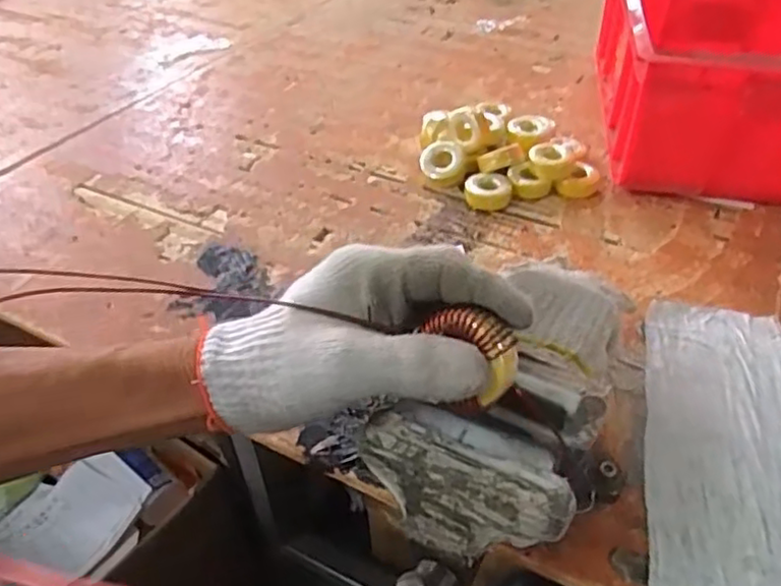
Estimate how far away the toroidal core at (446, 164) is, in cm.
70.8
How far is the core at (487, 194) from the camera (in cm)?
68.8
